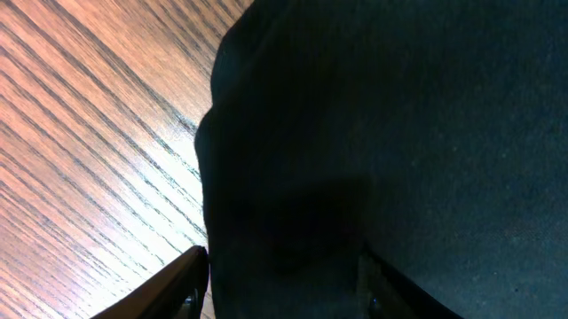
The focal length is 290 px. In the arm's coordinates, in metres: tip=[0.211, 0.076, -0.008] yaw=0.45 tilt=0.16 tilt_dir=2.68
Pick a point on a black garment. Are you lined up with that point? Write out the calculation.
Black garment: pixel (389, 109)
Where the gripper would land: (283, 254)
Error right in the picture ≈ 0.029 m
Error up in the picture ≈ 0.051 m
Picture right, in the arm's axes = (cos(yaw), sin(yaw)) = (cos(0.45), sin(0.45)) = (0.900, 0.435)
Picture up, in the arm's axes = (-sin(yaw), cos(yaw)) = (-0.435, 0.900)
Move = error right * picture right + error up * picture up = 0.029 * (0.900, 0.435) + 0.051 * (-0.435, 0.900) = (0.004, 0.059) m
Target = tip + move = (0.211, 0.076) + (0.004, 0.059) = (0.215, 0.135) m
Length of the move = sqrt(0.004^2 + 0.059^2) = 0.059 m
Lined up (within 0.02 m)? 0.059 >= 0.02, so no
